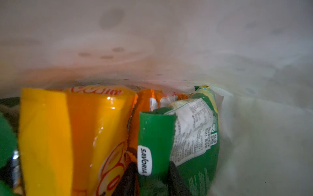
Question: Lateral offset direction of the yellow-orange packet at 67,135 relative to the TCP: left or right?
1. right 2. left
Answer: 2

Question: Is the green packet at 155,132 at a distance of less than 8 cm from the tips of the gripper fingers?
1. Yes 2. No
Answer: 1

